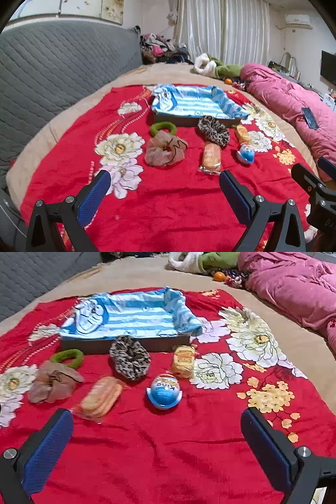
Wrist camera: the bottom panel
**Question:** What's the minimum gripper opening that fits around the leopard scrunchie @ 130,361? Measure in centimeters. A rough figure will do. Number only.
**Answer:** 7

**Question:** Quick one: is the blue-and-white egg toy @ 164,392 under 2cm wide?
**Answer:** No.

**Question:** What depth would a depth sensor at the camera report for the shallow box @ 160,345? Measure in centimeters. A rough figure will do. Number only.
**Answer:** 44

